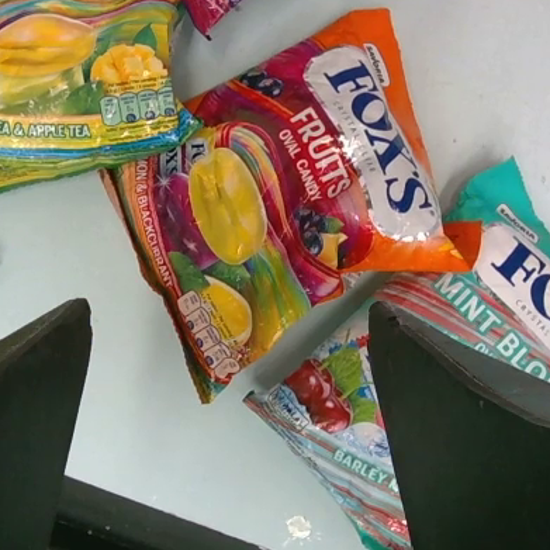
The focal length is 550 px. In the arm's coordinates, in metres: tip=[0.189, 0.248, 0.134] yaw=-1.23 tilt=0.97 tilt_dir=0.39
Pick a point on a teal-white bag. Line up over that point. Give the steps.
Teal-white bag: pixel (521, 320)
Spot straight below the gripper: (244, 308)
Error right in the image ≈ 0.117 m
Error up in the image ≈ -0.005 m
Image right, in the arm's axes = (cos(yaw), sin(yaw)) = (cos(-1.23), sin(-1.23)) = (0.334, -0.942)
Image up, in the arm's axes = (-sin(yaw), cos(yaw)) = (0.942, 0.334)
Move = error right × image right + error up × image up = 0.117 × (0.334, -0.942) + (-0.005) × (0.942, 0.334) = (0.034, -0.112) m
Target = tip + move = (0.189, 0.248) + (0.034, -0.112) = (0.223, 0.136) m
Length of the move = √(0.034² + (-0.112)²) = 0.117 m
Lined up before the move (within 0.02 m)? 0.117 ≥ 0.02, so no
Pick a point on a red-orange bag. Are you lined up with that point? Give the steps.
Red-orange bag: pixel (267, 193)
Spot straight below the gripper: (244, 308)
Error right in the image ≈ 0.011 m
Error up in the image ≈ 0.048 m
Image right, in the arm's axes = (cos(yaw), sin(yaw)) = (cos(-1.23), sin(-1.23)) = (0.334, -0.942)
Image up, in the arm's axes = (-sin(yaw), cos(yaw)) = (0.942, 0.334)
Move = error right × image right + error up × image up = 0.011 × (0.334, -0.942) + 0.048 × (0.942, 0.334) = (0.049, 0.006) m
Target = tip + move = (0.189, 0.248) + (0.049, 0.006) = (0.238, 0.254) m
Length of the move = √(0.049² + 0.006²) = 0.049 m
Lined up (within 0.02 m)? 0.049 ≥ 0.02, so no
